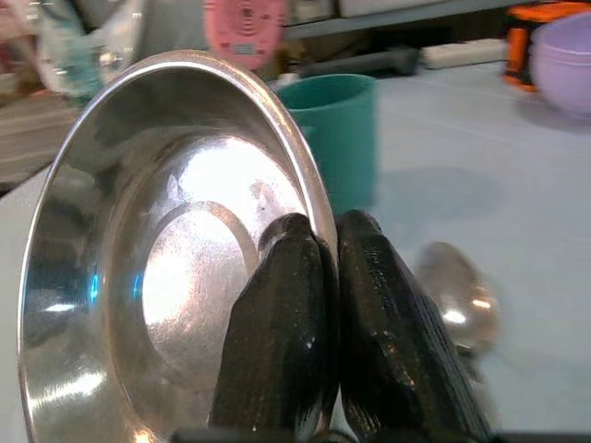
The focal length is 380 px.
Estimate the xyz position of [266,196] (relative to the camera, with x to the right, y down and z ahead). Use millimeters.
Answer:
(-10, -7, 129)

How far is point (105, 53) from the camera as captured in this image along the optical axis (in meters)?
0.802

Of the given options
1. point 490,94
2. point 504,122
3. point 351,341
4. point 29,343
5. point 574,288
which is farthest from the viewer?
point 490,94

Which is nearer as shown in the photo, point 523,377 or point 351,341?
point 351,341

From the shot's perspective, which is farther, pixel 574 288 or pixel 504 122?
pixel 504 122

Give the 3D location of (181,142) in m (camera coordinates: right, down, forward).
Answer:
(-0.047, -0.031, 0.156)

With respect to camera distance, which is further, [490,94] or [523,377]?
[490,94]

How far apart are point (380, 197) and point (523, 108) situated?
0.232 m

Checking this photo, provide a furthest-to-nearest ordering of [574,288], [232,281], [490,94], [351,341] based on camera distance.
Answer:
[490,94] → [574,288] → [232,281] → [351,341]

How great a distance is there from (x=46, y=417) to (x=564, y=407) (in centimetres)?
21.3

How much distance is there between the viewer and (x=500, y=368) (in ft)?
0.565

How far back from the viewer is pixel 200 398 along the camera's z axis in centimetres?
13.8

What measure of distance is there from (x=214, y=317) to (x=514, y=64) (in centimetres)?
49.0

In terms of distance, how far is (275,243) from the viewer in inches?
3.05

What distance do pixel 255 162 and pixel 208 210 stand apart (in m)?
0.030

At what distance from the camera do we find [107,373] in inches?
6.51

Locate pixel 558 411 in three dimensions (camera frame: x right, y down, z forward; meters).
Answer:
(0.108, 0.079, 0.154)

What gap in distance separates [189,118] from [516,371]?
7.11 inches

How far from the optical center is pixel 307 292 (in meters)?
0.063

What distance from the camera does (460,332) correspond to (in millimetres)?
175

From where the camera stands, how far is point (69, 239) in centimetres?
17.4

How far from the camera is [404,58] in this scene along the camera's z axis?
554 millimetres

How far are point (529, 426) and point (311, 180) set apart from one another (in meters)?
0.146
